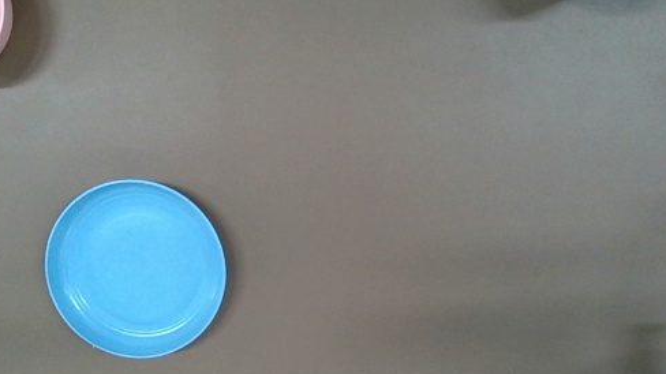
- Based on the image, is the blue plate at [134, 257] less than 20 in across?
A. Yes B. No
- A.
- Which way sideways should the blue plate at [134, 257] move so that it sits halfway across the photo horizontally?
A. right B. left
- A.
